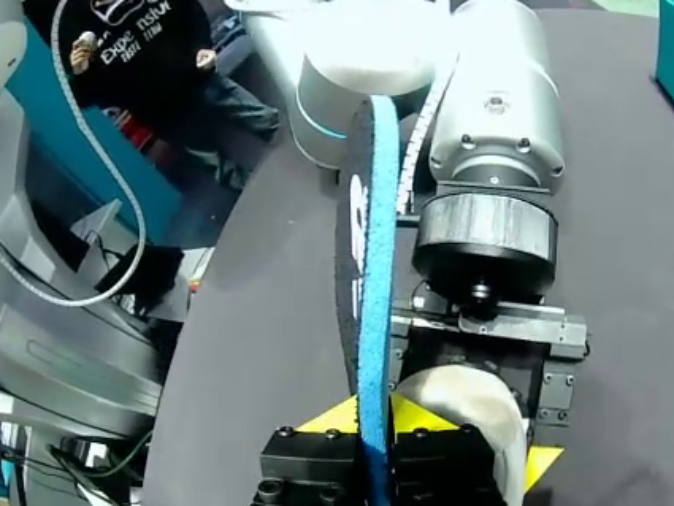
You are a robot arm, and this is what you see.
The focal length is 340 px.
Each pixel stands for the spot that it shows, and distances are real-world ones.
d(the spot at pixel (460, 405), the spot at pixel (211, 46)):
1457 mm
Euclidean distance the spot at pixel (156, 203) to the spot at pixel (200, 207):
465 mm
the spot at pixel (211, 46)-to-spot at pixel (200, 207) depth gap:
1210 mm
